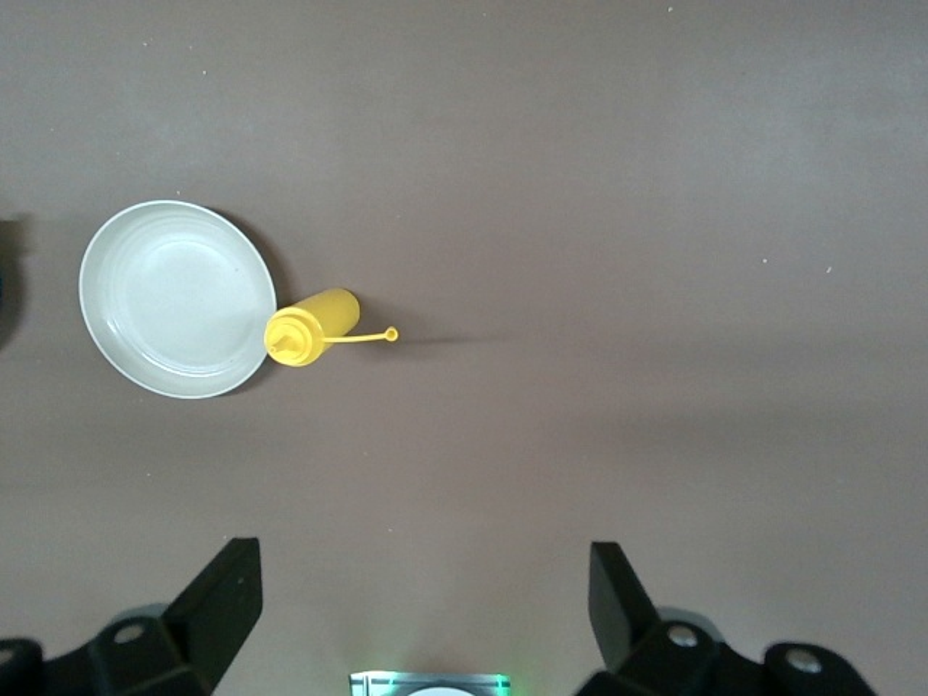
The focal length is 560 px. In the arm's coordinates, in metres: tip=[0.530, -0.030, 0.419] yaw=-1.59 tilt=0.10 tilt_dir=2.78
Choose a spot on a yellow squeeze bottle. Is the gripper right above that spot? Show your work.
Yellow squeeze bottle: pixel (305, 329)
Where the gripper would land: (466, 321)
Offset right in the picture ≈ -0.120 m
Offset up in the picture ≈ 0.019 m
Picture right, in the arm's axes = (cos(yaw), sin(yaw)) = (cos(-1.59), sin(-1.59)) = (-0.019, -1.000)
Picture up, in the arm's axes = (-sin(yaw), cos(yaw)) = (1.000, -0.019)
Move = offset right × picture right + offset up × picture up = -0.120 × (-0.019, -1.000) + 0.019 × (1.000, -0.019) = (0.021, 0.120) m
New position = tip + move = (0.530, -0.030) + (0.021, 0.120) = (0.551, 0.090) m
Length of the move = √(0.021² + 0.120²) = 0.122 m
Lined up (within 0.02 m)? 0.122 ≥ 0.02, so no
